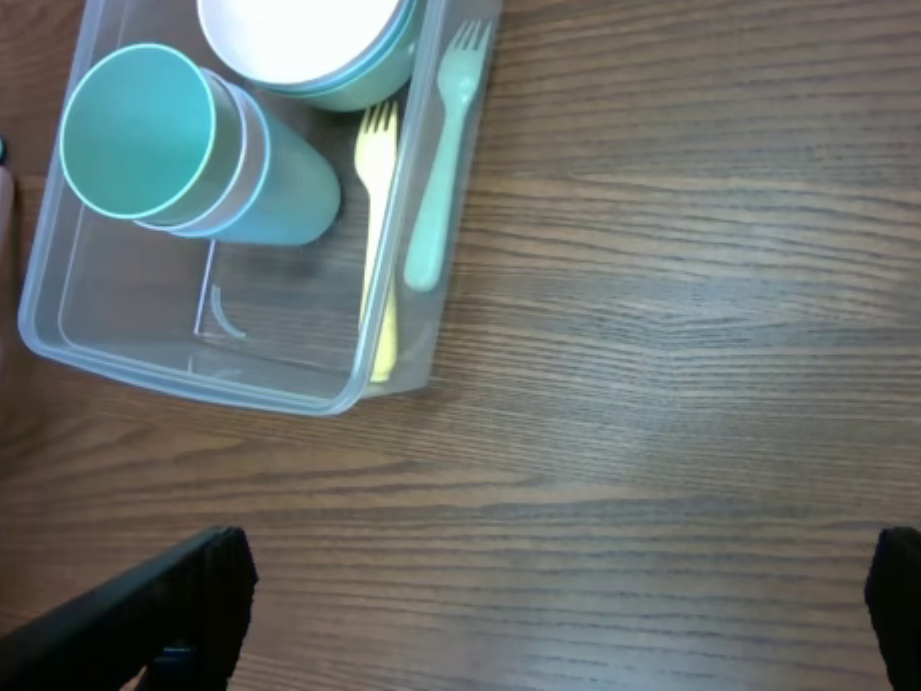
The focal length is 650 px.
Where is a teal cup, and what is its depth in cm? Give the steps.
Location: (149, 131)
Endpoints: (140, 219), (162, 46)
Size in the image = sqrt((162 - 140)**2 + (219 - 46)**2) = 174 px
Actual size ~ 7.5 cm
Depth = focal length * actual size / size in the image = 650 * 7.5 / 174 = 28.0 cm
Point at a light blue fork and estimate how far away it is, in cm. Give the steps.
Location: (461, 73)
Endpoints: (416, 291), (471, 20)
Size in the image = sqrt((471 - 416)**2 + (291 - 20)**2) = 277 px
Actual size ~ 13.6 cm
Depth = focal length * actual size / size in the image = 650 * 13.6 / 277 = 31.9 cm
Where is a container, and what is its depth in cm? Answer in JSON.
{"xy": [211, 321], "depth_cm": 39.7}
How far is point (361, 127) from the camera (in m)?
0.370
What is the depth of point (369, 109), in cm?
37.3
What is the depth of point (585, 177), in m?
0.355
